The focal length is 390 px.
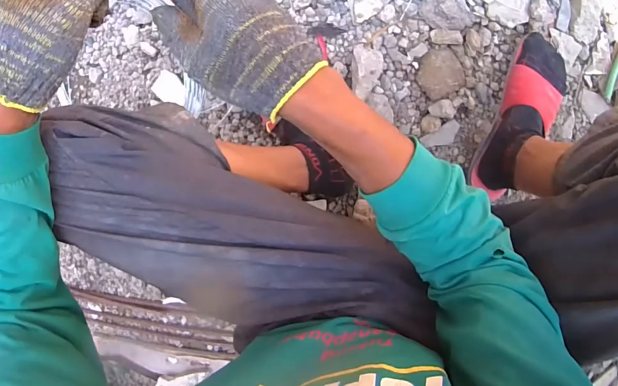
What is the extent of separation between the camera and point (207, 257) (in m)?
0.363

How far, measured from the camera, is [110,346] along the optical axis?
38.53 inches

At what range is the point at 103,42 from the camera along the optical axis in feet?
2.370

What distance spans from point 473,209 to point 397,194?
0.073 m

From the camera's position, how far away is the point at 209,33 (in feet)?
0.799

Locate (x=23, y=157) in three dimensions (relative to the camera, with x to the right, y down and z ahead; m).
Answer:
(-0.209, -0.022, 0.234)

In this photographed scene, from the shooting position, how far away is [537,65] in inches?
21.22

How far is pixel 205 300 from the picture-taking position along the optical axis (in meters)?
0.431

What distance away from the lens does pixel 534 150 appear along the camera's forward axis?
0.454 meters

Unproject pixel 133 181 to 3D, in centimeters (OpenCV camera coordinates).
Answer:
(-16.1, -0.9, 33.7)

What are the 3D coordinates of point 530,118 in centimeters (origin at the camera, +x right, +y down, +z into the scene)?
(34.3, -9.1, 51.6)

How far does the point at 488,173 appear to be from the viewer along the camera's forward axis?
58.8 centimetres

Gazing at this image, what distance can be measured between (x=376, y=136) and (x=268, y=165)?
1.007 ft

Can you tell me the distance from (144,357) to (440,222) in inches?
36.11

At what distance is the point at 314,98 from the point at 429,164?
11.2 centimetres

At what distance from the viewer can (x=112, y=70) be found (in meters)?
0.741
